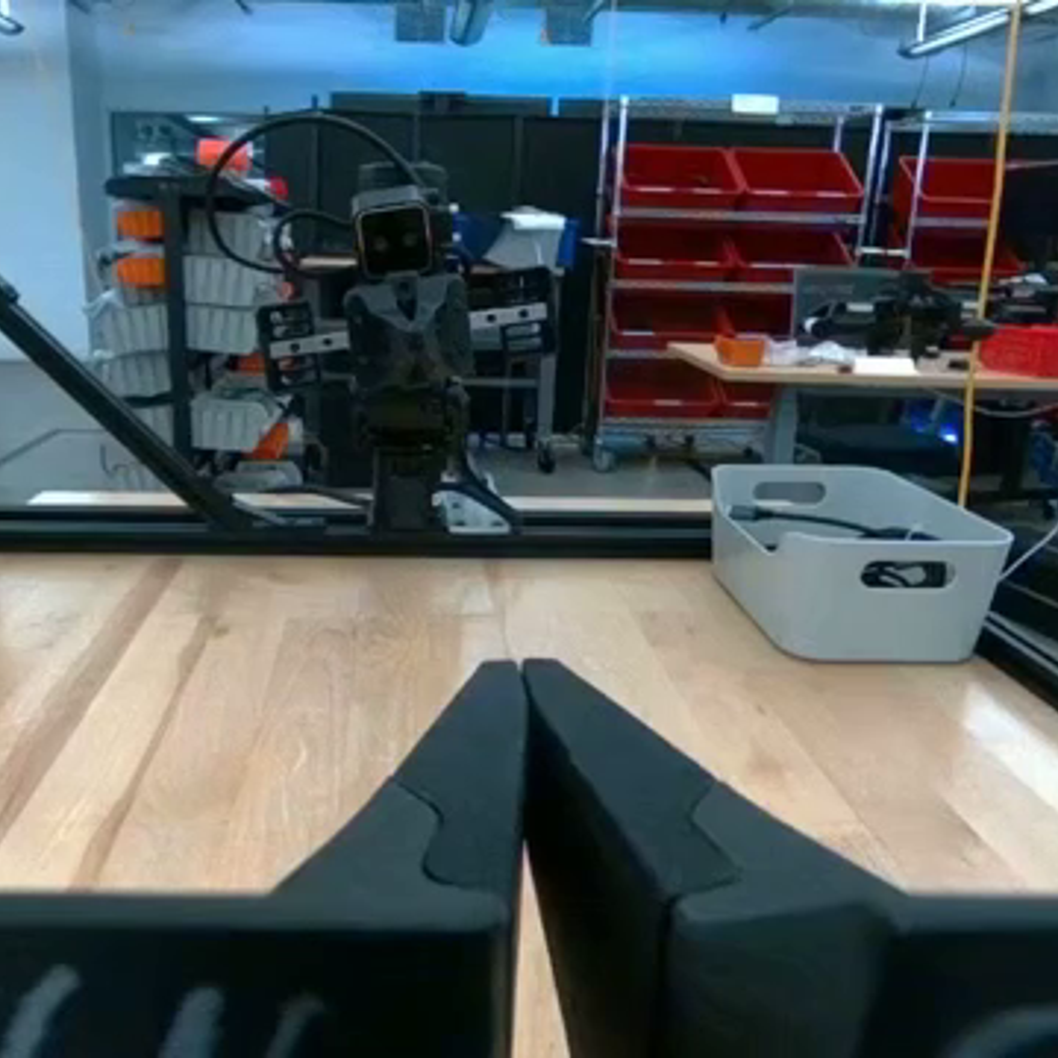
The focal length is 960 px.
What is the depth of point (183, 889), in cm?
36.7
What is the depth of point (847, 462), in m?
3.318
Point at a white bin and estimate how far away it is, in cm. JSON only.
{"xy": [833, 618], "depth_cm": 57.0}
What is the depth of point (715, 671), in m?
0.566
